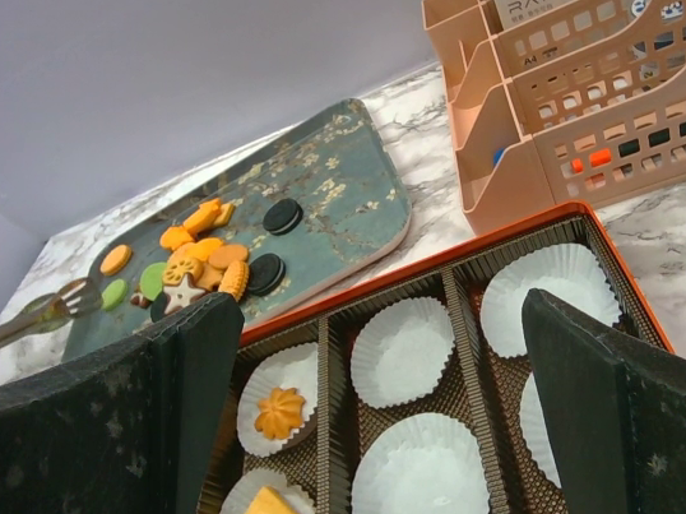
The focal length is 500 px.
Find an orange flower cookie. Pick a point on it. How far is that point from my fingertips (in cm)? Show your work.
Where the fingertips would meet: pixel (375, 304), depth: about 14.9 cm
Orange flower cookie: pixel (279, 418), depth: about 38.4 cm
Forward = object depth - fingertip depth = 38.4 - 14.9 = 23.5 cm
Right of the fingertips: about -8.4 cm
Down from the fingertips: about 12.0 cm
Total distance = sqrt(forward^2 + right^2 + down^2) = sqrt(23.5^2 + (-8.4)^2 + 12.0^2) = 27.7 cm
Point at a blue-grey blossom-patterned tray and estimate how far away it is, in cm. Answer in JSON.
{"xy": [330, 163], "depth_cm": 61.1}
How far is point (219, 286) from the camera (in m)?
0.535
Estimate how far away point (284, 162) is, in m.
0.663
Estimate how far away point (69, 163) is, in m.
0.802
